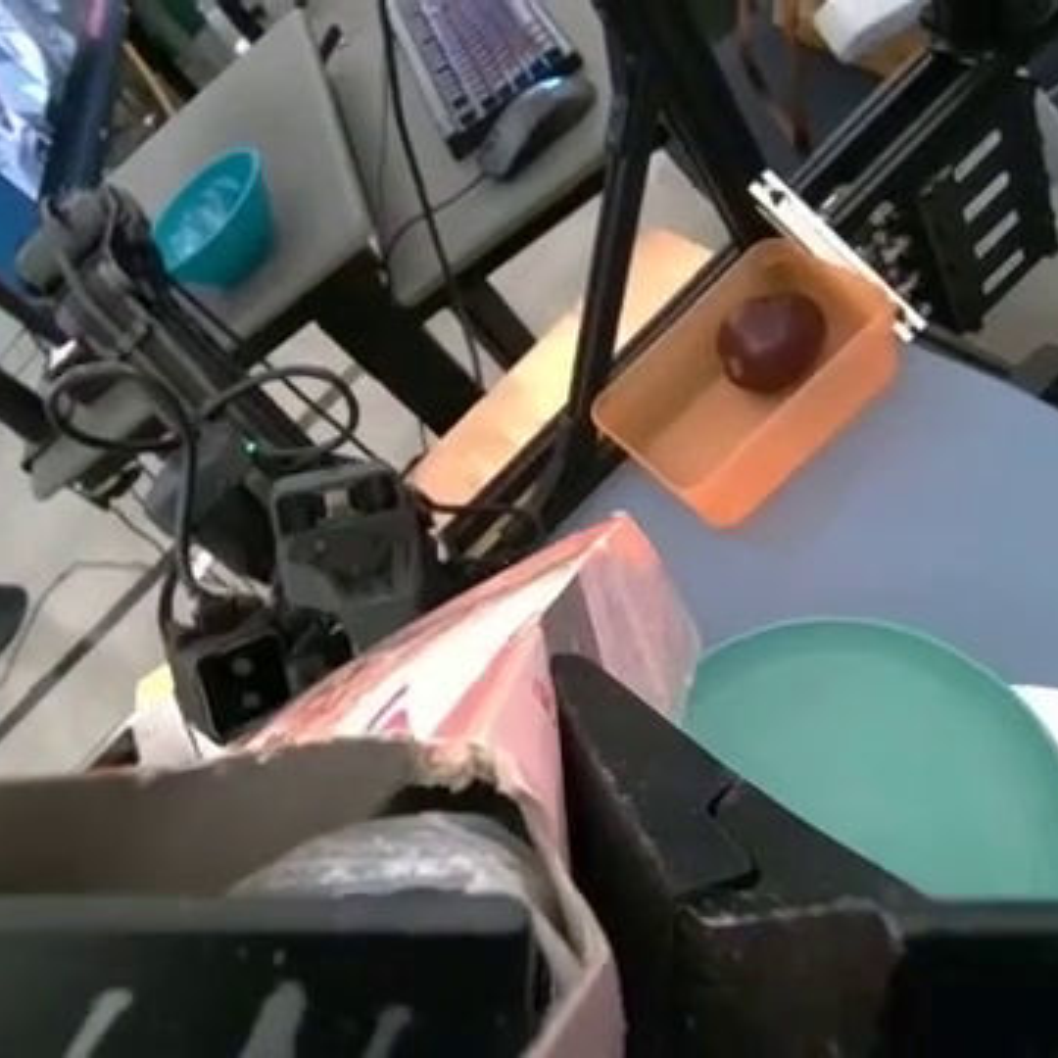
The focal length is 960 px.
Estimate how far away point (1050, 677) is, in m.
0.511
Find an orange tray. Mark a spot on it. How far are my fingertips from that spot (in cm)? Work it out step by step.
Where the fingertips would meet: at (558, 706), depth ≈ 11.0 cm
Orange tray: at (750, 445), depth ≈ 63.1 cm
Ahead = object depth − fingertip depth = 63.1 − 11.0 = 52.1 cm
Right of the fingertips ≈ 17.6 cm
Down from the fingertips ≈ -8.2 cm
Distance = √(ahead² + right² + down²) = √(52.1² + 17.6² + (-8.2)²) = 55.6 cm
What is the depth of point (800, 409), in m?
0.629
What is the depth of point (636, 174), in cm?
65.8
